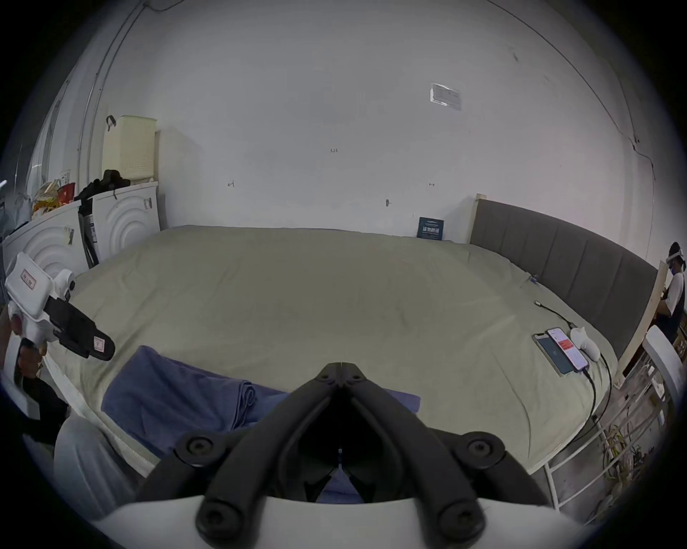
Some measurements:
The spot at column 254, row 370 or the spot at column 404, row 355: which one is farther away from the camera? The spot at column 404, row 355.
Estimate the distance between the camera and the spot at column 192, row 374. 20.0 cm.
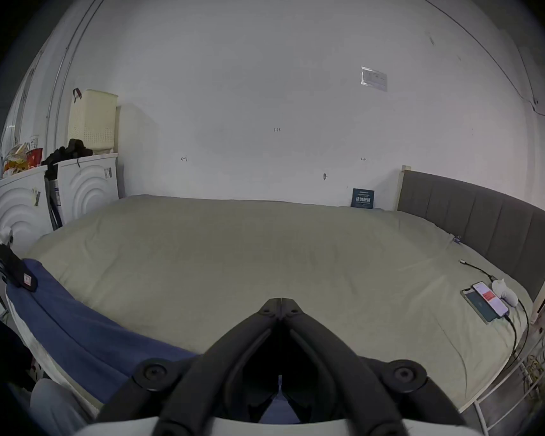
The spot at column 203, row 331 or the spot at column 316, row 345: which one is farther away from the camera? The spot at column 203, row 331.
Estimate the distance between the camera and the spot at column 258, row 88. 98.9 cm.
